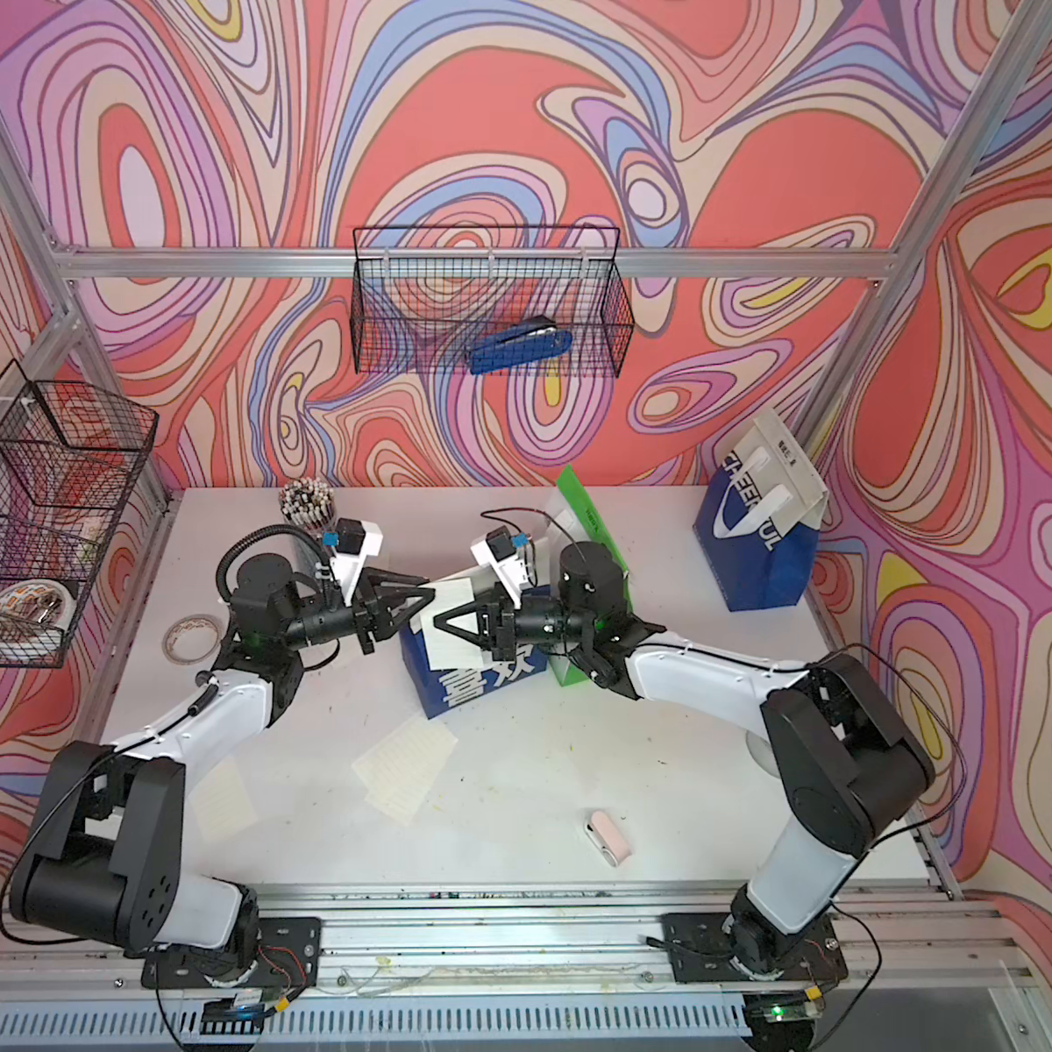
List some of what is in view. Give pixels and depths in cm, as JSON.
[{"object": "dark blue paper bag", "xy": [749, 555], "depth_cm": 95.8}, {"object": "blue stapler in basket", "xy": [538, 337], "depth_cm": 90.5}, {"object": "aluminium base rail", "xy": [498, 966], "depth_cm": 74.3}]
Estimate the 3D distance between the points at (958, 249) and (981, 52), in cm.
21.0
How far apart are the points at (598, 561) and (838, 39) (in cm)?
66.5
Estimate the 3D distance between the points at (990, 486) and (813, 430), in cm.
37.2
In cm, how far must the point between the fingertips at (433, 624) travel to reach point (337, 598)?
13.2
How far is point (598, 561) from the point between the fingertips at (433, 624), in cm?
21.8
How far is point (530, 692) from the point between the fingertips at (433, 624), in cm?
23.4
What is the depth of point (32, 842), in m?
0.441
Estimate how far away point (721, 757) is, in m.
0.901
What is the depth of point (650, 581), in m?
1.088
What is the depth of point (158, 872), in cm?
44.6
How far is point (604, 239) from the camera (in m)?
0.918
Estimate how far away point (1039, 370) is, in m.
0.709
